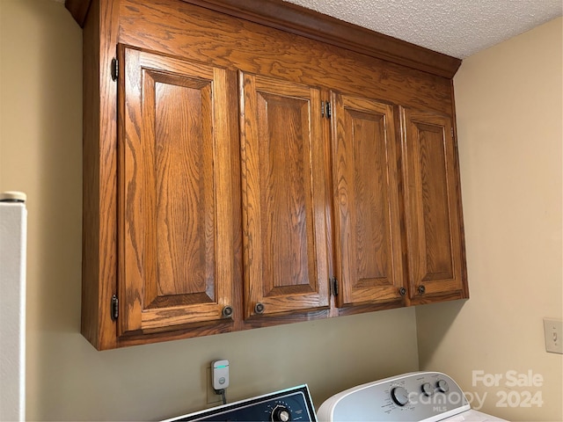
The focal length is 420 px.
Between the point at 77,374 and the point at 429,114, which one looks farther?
the point at 429,114

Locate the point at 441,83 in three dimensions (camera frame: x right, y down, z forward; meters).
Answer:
(0.71, -0.56, 1.85)

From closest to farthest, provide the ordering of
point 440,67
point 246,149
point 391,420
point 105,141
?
1. point 105,141
2. point 246,149
3. point 391,420
4. point 440,67

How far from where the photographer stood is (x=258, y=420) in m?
1.35

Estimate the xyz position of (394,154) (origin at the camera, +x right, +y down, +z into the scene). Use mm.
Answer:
(438, -220, 1616)

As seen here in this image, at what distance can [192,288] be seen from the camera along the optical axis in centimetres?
114

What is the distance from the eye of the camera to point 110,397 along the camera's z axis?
4.26ft

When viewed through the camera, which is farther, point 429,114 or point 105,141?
point 429,114

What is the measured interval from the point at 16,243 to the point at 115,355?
95 centimetres

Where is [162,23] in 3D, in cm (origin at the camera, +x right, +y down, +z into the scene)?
(-34, -53, 118)

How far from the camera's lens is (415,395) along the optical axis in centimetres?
161

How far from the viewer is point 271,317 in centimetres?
128

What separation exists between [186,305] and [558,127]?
144cm

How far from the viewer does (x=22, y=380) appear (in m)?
0.48

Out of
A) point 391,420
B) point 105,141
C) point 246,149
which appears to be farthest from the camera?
point 391,420

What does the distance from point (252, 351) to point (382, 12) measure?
4.27 feet

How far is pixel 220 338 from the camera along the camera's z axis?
1.51 meters

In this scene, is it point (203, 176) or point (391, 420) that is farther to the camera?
point (391, 420)

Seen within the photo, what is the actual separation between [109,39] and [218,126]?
0.36 m

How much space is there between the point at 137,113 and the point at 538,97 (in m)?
1.45

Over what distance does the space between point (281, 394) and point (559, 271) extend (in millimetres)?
1089

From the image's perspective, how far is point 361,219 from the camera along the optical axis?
1.49m

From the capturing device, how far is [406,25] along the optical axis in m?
1.53
